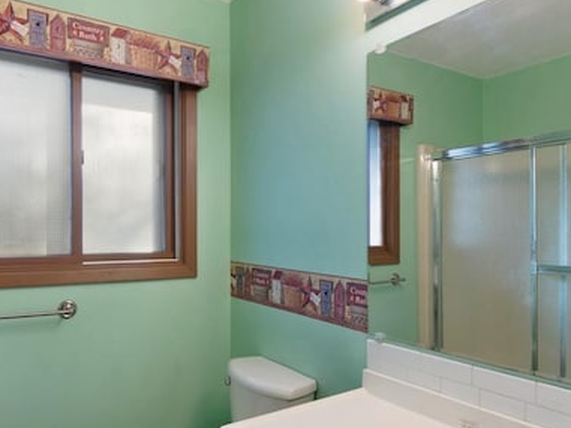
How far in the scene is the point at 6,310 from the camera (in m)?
1.54

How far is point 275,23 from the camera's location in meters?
1.77

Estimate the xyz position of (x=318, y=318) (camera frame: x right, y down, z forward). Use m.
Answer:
(0.11, 0.37, 1.57)

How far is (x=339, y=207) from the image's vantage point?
4.87ft

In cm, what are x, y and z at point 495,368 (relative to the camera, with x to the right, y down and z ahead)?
(50, 37, 109)

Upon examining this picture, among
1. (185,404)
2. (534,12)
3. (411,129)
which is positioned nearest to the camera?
(534,12)

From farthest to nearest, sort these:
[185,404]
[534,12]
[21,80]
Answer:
[185,404] → [21,80] → [534,12]

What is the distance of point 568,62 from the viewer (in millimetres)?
969

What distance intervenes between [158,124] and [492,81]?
4.61 ft

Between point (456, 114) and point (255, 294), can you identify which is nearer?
point (456, 114)

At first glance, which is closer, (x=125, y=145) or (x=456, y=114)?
(x=456, y=114)

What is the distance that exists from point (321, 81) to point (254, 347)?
115 centimetres

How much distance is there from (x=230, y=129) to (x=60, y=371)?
1.27m

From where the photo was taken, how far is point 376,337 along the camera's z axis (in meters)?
1.36

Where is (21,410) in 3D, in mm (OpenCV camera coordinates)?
(-997, 741, 1579)

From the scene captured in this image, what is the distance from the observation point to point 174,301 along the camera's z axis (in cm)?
192

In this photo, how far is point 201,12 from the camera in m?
1.99

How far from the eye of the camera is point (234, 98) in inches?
80.1

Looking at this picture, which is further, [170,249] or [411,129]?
[170,249]

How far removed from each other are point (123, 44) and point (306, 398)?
4.98ft

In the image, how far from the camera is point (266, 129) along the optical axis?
1.82 metres

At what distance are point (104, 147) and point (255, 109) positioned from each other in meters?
0.68

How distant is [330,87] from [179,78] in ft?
2.30
